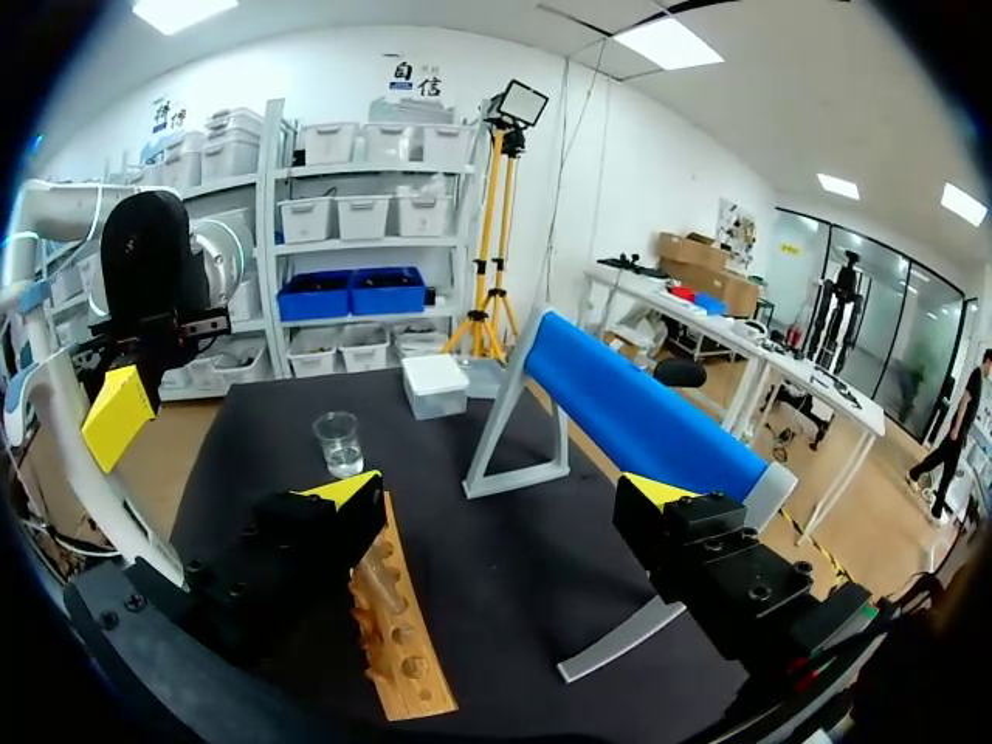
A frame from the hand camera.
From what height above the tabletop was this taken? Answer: It's 36.8 cm up.
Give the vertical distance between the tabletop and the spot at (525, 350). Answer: It's 22.0 cm up.
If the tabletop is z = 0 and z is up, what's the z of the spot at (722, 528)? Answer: It's 30.4 cm up.
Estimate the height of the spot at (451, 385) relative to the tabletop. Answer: It's 5.9 cm up.
